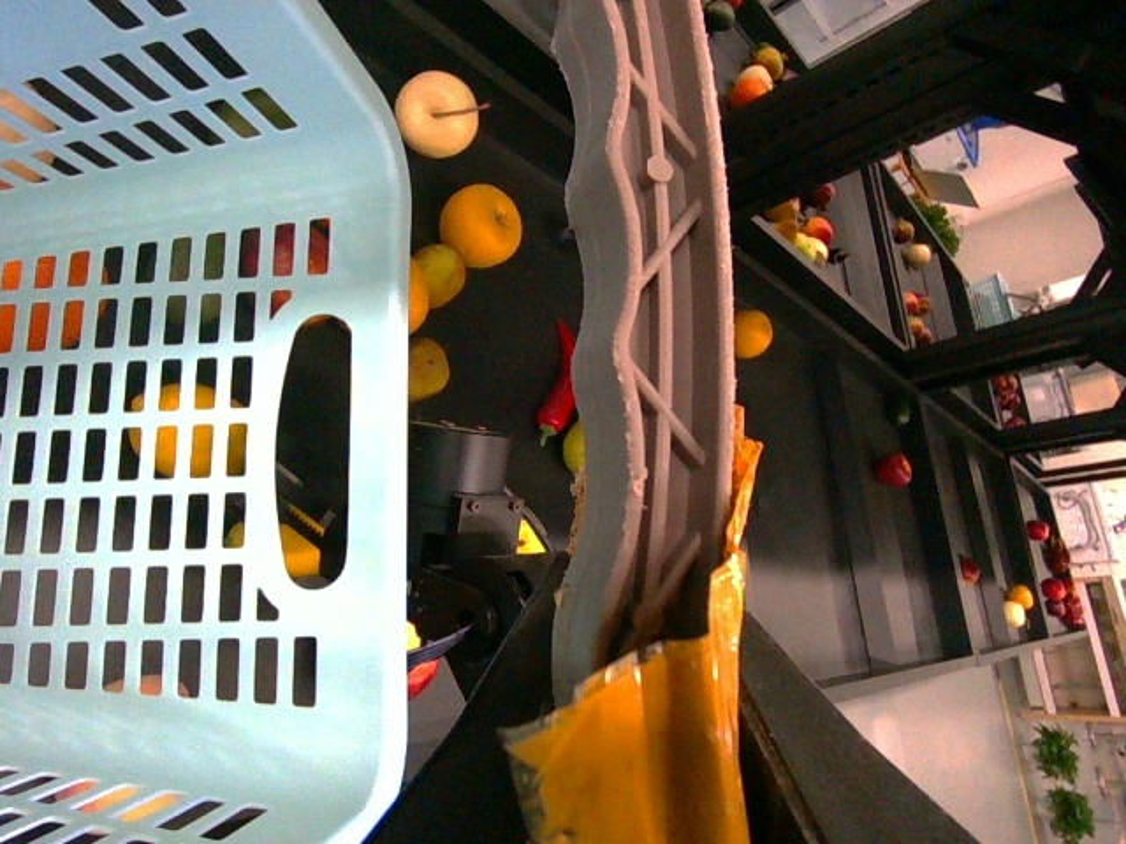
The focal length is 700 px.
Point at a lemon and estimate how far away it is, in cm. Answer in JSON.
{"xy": [428, 368], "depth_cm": 60.7}
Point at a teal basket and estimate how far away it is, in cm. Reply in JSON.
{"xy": [204, 166], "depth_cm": 27.4}
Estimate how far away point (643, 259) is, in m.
0.072
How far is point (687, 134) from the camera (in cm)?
7.9
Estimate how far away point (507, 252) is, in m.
0.713
